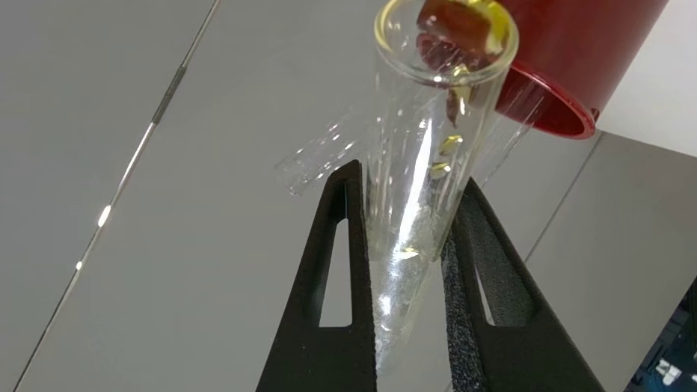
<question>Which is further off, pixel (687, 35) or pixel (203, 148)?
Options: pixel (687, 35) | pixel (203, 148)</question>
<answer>pixel (203, 148)</answer>
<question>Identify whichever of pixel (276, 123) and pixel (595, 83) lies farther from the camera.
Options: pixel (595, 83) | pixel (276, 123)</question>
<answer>pixel (276, 123)</answer>
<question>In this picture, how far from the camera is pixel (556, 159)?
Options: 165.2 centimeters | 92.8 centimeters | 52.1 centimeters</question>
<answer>52.1 centimeters</answer>
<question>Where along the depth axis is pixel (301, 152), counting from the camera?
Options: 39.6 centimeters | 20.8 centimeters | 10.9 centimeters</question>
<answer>39.6 centimeters</answer>
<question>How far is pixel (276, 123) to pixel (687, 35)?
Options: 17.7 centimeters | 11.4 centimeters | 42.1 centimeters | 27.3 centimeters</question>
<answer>27.3 centimeters</answer>
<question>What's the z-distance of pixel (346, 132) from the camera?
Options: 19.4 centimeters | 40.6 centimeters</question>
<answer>40.6 centimeters</answer>
